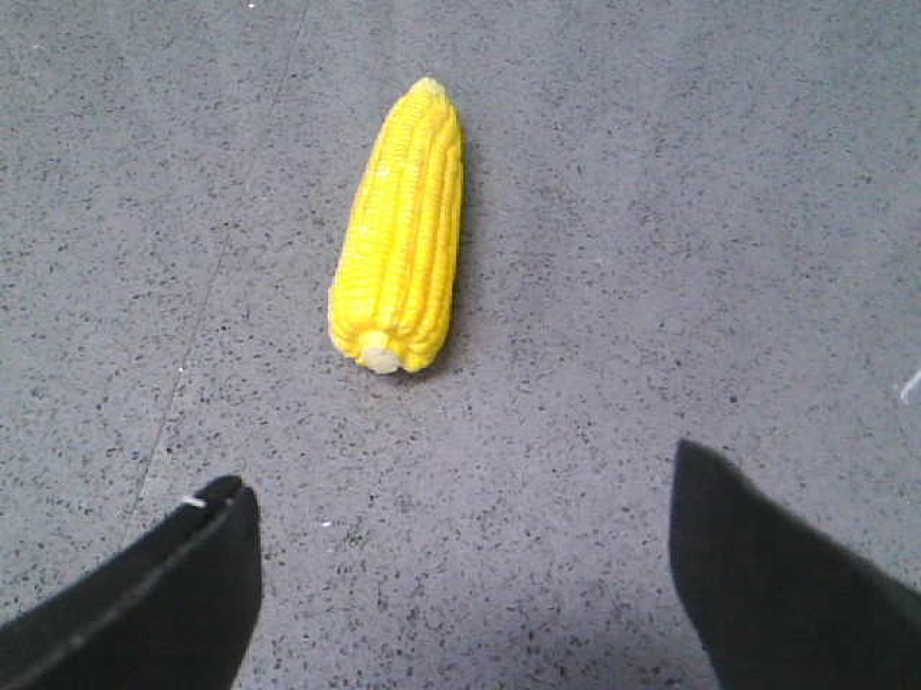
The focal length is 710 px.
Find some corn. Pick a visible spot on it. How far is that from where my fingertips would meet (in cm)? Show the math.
Where the fingertips would meet: pixel (474, 522), depth ≈ 11.7 cm
Corn: pixel (395, 272), depth ≈ 28.2 cm
Forward = object depth − fingertip depth = 28.2 − 11.7 = 16.5 cm
Right of the fingertips ≈ -2.7 cm
Down from the fingertips ≈ -5.4 cm
Distance = √(forward² + right² + down²) = √(16.5² + (-2.7)² + (-5.4)²) = 17.6 cm
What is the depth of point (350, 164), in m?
0.383
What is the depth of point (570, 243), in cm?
35.5
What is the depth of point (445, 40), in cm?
45.3
